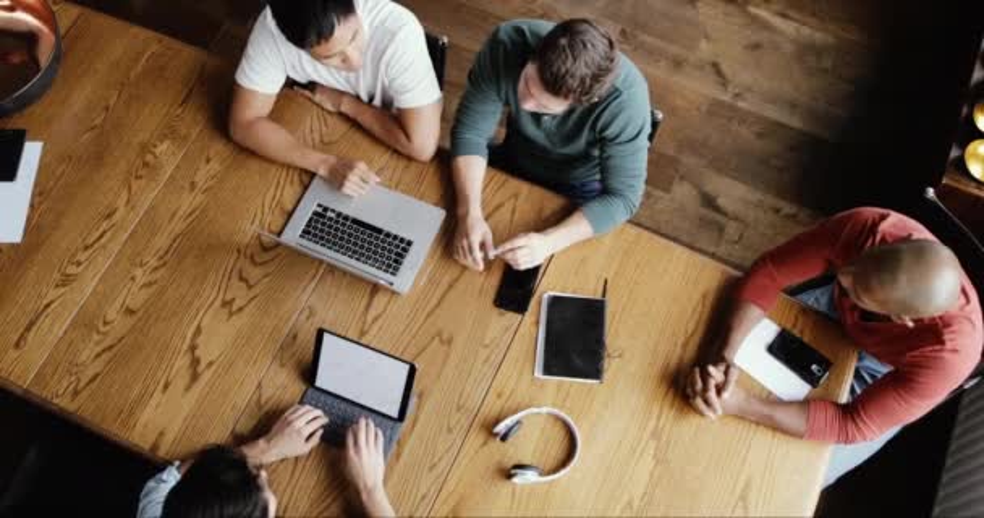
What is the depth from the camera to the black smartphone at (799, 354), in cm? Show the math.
Opposite edges: (774, 336), (825, 376)
True size across the line of sight: about 13.9 cm
Apparent size = sqrt((825 - 774)^2 + (376 - 336)^2) = 65 px
Focal length: about 720 px
Depth = focal length * true size / apparent size = 720 * 13.9 / 65 = 154.0 cm
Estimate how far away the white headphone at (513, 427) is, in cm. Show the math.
Opposite edges: (492, 434), (580, 434)
True size across the line of sight: about 17.9 cm
Apparent size = 580 - 492 = 88 px
Depth = focal length * true size / apparent size = 720 * 17.9 / 88 = 146.5 cm
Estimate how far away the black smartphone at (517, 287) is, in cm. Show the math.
Opposite edges: (535, 266), (520, 314)
True size across the line of sight: about 11.3 cm
Apparent size = sqrt((535 - 520)^2 + (314 - 266)^2) = 50 px
Depth = focal length * true size / apparent size = 720 * 11.3 / 50 = 162.7 cm
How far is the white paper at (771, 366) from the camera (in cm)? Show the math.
Opposite edges: (746, 337), (811, 389)
True size across the line of sight: about 17.9 cm
Apparent size = sqrt((811 - 746)^2 + (389 - 337)^2) = 83 px
Depth = focal length * true size / apparent size = 720 * 17.9 / 83 = 155.3 cm
